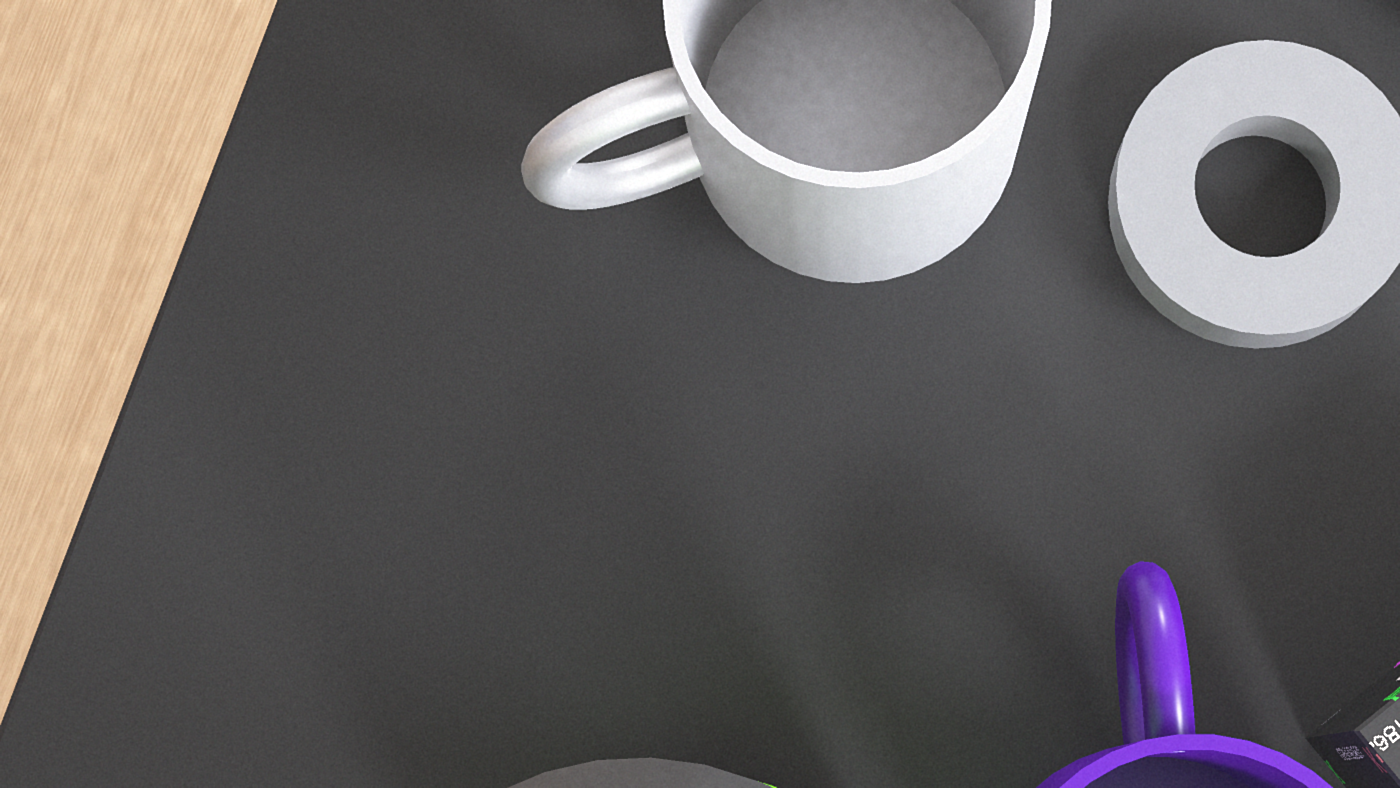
How far would I have to move to get from the spot at pixel (1293, 67) to the mug @ (821, 116) in a straight line, in millimeters? No need to be exact. Spell it out.
one hundred six millimetres
How far would I have to move to get from the spot at pixel (1141, 170) to the spot at pixel (1353, 265) in a straight line, in millimeters? No need to be exact. Spell it out.
fifty-one millimetres
How far would I have to move to get from the spot at pixel (774, 254) to the spot at pixel (191, 635) in a straight line, in millimeters? No need to be exact. Spell it out.
one hundred fifty-seven millimetres
How far would I have to move to get from the spot at pixel (441, 47) to the spot at pixel (538, 768) in a straight line, in millimeters? No need to be exact. Spell it out.
one hundred sixty-eight millimetres
What's the distance from my viewpoint to the mug @ (821, 116), in millimeters? No need to be exact. Spell it out.
six hundred fifty-two millimetres
How far is the spot at pixel (1293, 67) from where the picture was taken, in millimeters? No need to be exact. Spell it out.
six hundred thirty-three millimetres
